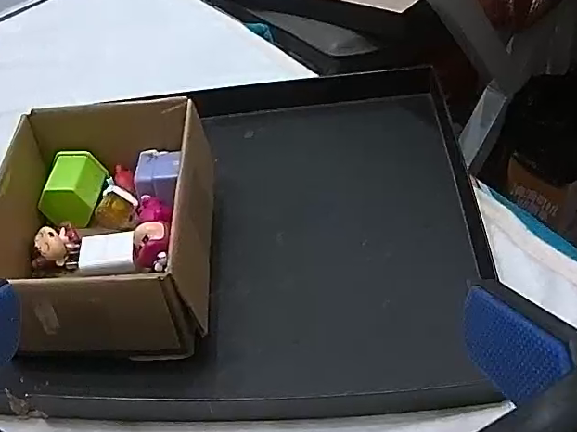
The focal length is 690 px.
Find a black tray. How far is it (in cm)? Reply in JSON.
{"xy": [351, 244], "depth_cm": 56.4}
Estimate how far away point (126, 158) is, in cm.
62.3
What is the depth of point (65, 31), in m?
0.942
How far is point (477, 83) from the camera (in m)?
1.112
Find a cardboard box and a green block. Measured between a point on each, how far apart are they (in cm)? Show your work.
Cardboard box: at (150, 315), depth ≈ 45.2 cm
Green block: at (72, 190), depth ≈ 57.6 cm
Difference in the image plane ≈ 11.0 cm
Depth difference = 57.6 − 45.2 = 12.4 cm
Straight-line distance = √(difference in the image plane² + depth difference²) = √(11.0² + 12.4²) = 16.6 cm
